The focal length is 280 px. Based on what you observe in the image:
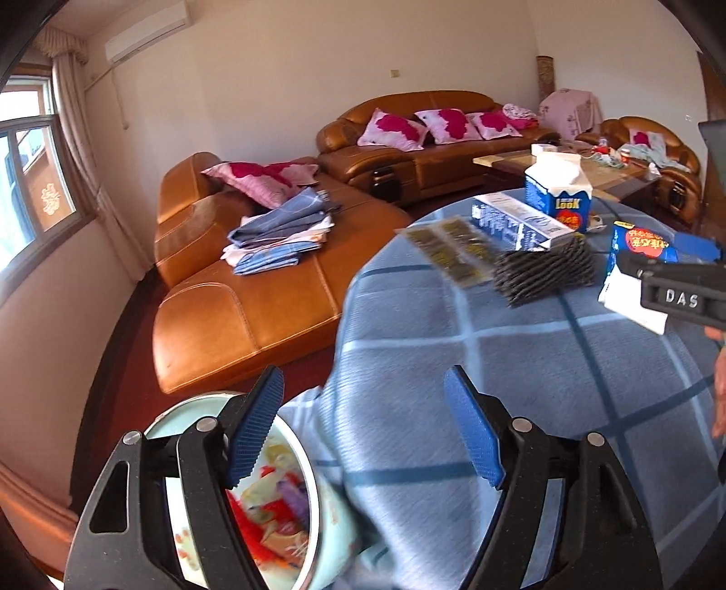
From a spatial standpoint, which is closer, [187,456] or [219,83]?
[187,456]

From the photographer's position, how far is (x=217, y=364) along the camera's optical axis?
2.255ft

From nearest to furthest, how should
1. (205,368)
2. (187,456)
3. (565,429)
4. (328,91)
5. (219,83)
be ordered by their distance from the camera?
(187,456)
(565,429)
(205,368)
(219,83)
(328,91)

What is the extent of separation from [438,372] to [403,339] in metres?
0.04

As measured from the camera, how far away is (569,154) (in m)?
0.24

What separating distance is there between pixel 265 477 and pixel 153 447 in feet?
0.82

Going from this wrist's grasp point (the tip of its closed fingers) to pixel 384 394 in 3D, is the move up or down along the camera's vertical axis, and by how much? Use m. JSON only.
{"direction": "down", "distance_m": 0.030}

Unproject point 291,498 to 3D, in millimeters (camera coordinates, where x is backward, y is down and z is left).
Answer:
(-240, 217, 78)

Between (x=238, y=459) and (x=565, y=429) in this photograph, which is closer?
(x=238, y=459)

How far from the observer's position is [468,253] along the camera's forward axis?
294 mm

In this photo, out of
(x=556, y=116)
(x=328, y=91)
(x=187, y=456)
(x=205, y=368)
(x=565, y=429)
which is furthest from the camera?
(x=556, y=116)

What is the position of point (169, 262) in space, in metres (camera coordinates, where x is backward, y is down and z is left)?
(-0.918, -0.142, 0.772)

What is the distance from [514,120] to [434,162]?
1.30 m

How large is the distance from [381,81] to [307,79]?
717 millimetres

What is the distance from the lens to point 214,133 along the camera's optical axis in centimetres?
182.2

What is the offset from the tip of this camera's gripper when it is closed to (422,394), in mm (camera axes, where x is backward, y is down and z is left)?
(-47, 29, -39)

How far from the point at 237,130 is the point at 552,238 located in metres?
2.49

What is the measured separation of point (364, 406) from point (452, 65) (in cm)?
338.7

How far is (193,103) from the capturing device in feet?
5.21

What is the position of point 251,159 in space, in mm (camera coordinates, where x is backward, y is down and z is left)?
(-2086, -1206, 975)

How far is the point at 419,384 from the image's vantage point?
183mm

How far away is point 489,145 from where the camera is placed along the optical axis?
1.80 meters

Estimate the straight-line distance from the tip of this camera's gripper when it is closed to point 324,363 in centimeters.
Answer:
75.4

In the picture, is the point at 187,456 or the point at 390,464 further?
the point at 390,464

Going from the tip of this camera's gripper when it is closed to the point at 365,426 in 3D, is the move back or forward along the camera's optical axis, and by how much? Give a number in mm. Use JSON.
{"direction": "forward", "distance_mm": 37}

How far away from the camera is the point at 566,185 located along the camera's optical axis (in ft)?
0.81

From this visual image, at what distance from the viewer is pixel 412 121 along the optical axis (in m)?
1.94
